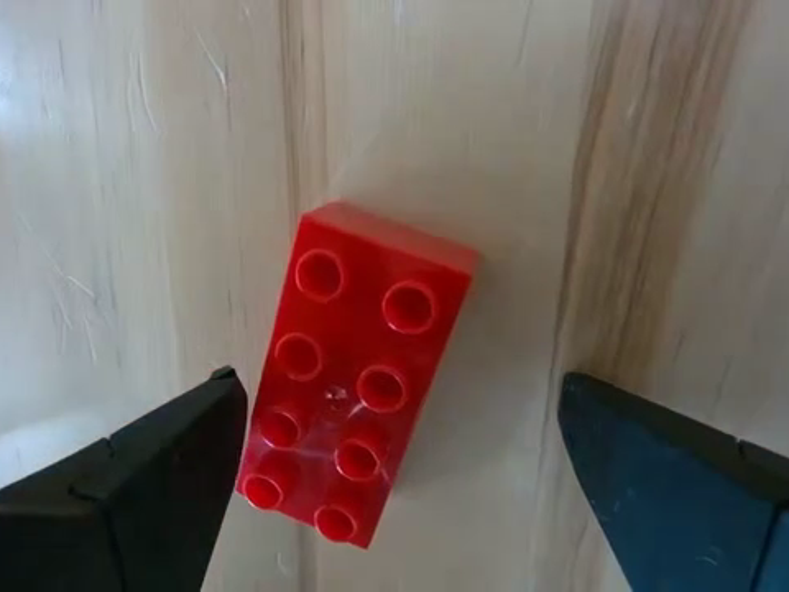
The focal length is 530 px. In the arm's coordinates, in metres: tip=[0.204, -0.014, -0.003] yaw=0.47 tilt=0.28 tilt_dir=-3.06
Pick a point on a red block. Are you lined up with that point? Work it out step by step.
Red block: at (377, 282)
Spot straight below the gripper: (407, 393)
Gap right in the image ≈ -0.004 m
Gap up in the image ≈ 0.026 m
Image right, in the arm's axes = (cos(yaw), sin(yaw)) = (cos(0.47), sin(0.47)) = (0.892, 0.453)
Image up, in the arm's axes = (-sin(yaw), cos(yaw)) = (-0.453, 0.892)
Move = gap right * image right + gap up * image up = -0.004 * (0.892, 0.453) + 0.026 * (-0.453, 0.892) = (-0.015, 0.021) m
Target = tip + move = (0.204, -0.014) + (-0.015, 0.021) = (0.189, 0.007) m
Distance to move = sqrt((-0.015)^2 + 0.021^2) = 0.026 m
Lined up (within 0.02 m)? 0.026 >= 0.02, so no
